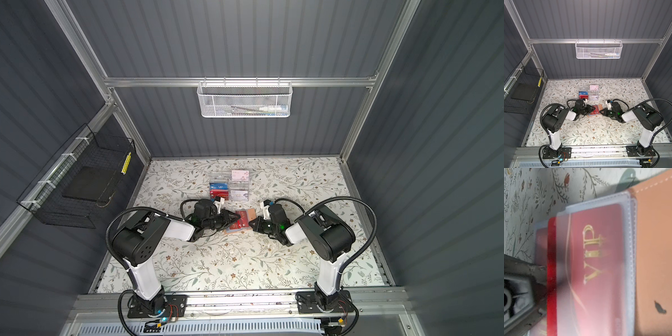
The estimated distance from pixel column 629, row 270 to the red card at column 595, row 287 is 0.9 in.
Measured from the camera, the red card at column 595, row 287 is 4.3 in away.
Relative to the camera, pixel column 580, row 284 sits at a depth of 4.7 in.
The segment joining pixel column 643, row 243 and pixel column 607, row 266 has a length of 0.9 in.
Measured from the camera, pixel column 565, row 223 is 5.2 in away.
